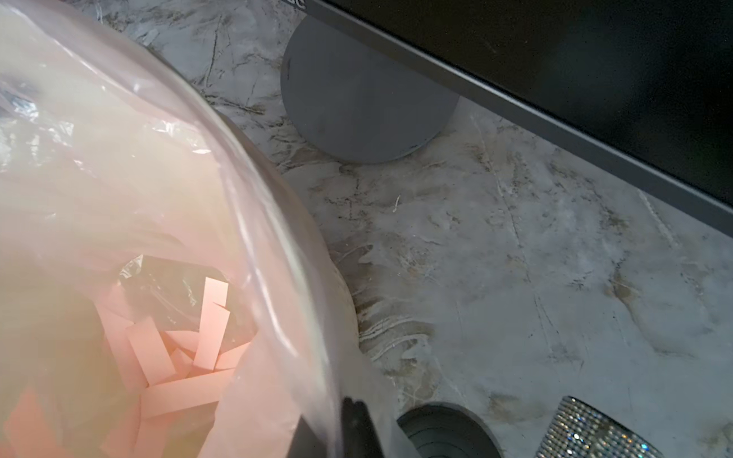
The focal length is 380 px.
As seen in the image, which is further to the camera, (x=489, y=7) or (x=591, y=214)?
(x=591, y=214)

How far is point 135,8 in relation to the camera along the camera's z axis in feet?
1.475

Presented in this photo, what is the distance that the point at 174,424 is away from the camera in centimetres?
28.8

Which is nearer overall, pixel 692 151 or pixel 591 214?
pixel 692 151

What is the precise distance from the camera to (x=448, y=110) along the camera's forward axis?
389mm

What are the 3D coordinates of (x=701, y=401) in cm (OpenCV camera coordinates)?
(28.0, 13.4, 35.1)

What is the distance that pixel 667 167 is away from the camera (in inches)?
6.94

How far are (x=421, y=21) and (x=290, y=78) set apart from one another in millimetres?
264

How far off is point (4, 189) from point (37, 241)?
0.038 m

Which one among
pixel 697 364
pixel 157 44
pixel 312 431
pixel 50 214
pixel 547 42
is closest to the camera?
pixel 312 431

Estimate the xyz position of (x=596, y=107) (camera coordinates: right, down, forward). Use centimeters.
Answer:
(9.9, -5.0, 17.1)

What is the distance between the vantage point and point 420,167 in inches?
15.52

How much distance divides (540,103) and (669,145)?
0.172ft

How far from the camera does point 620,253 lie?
0.371m

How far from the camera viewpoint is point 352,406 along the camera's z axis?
0.089 metres

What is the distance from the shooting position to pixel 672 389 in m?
0.353

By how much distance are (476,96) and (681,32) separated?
0.084 m

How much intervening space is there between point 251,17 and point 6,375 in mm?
398

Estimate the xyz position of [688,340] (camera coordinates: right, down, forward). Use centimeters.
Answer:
(27.7, 8.9, 35.7)

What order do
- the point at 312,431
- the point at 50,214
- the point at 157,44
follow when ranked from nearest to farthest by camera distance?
the point at 312,431
the point at 50,214
the point at 157,44

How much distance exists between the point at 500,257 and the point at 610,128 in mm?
213

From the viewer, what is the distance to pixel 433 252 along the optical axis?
382 mm

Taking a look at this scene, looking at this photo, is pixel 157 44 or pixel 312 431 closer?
pixel 312 431
